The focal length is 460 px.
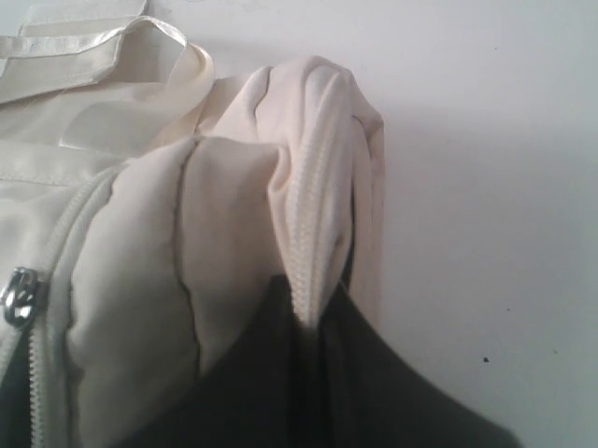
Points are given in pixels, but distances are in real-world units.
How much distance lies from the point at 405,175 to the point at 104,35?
0.821 ft

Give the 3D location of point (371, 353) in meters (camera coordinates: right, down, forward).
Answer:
(0.013, 0.027, 0.084)

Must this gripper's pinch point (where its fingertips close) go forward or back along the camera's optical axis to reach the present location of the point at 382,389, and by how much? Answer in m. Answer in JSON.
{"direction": "back", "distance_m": 0.047}

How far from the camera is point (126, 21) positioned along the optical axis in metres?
0.37

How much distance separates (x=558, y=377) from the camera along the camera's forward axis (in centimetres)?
28.5

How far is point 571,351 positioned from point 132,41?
371mm

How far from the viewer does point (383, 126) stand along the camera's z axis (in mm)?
340

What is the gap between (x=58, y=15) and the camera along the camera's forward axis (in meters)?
0.38

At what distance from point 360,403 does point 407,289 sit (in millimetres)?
251

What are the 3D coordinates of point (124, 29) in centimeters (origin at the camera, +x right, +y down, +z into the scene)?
(-12.9, -13.2, 34.7)

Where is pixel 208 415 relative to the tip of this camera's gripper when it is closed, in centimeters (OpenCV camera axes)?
(-1.2, -0.3, -5.7)

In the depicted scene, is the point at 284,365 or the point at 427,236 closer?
the point at 284,365

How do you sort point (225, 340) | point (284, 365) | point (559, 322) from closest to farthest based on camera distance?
1. point (284, 365)
2. point (225, 340)
3. point (559, 322)

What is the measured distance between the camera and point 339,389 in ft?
0.24

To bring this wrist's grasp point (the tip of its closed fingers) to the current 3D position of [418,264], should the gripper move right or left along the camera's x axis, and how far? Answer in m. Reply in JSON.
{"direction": "right", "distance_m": 0.082}

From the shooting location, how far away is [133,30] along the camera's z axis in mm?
351

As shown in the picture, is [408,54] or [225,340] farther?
[408,54]

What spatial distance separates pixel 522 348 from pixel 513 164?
123 mm

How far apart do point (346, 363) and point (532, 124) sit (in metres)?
0.31

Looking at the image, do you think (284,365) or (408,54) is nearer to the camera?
(284,365)

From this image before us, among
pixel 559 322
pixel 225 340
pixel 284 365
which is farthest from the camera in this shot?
pixel 559 322

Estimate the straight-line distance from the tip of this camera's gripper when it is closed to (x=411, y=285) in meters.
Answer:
0.21

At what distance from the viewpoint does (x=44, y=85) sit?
33.4 centimetres

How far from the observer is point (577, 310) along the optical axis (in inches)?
11.58

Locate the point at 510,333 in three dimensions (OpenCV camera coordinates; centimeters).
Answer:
(13.5, 8.1, 29.5)

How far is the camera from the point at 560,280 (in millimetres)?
300

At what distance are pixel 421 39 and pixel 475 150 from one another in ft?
0.33
